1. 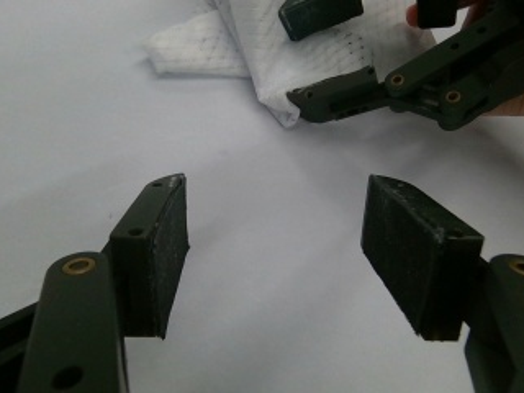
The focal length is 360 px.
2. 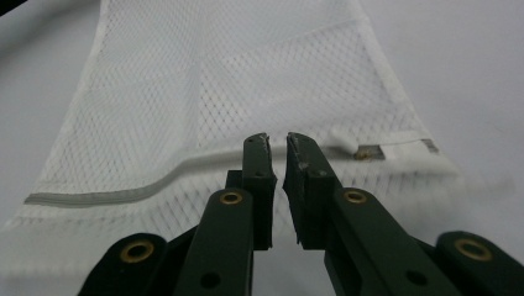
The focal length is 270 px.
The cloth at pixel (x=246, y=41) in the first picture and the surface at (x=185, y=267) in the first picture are 11.4 centimeters apart.
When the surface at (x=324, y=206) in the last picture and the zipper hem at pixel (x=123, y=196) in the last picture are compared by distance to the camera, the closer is the surface at (x=324, y=206) in the last picture.
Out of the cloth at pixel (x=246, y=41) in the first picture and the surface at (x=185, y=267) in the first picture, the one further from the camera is the cloth at pixel (x=246, y=41) in the first picture.
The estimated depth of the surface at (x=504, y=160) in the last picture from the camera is 15.1 centimeters.
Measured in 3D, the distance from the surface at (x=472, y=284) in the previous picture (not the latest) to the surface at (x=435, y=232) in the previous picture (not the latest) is 1.3 centimeters.
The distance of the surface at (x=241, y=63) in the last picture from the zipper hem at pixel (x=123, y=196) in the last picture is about 14.6 centimeters.
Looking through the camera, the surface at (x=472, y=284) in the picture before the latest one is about 7.2 centimeters away.
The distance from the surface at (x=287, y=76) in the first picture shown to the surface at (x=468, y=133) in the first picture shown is 13.1 centimeters.
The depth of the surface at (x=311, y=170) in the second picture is 7.7 centimeters.
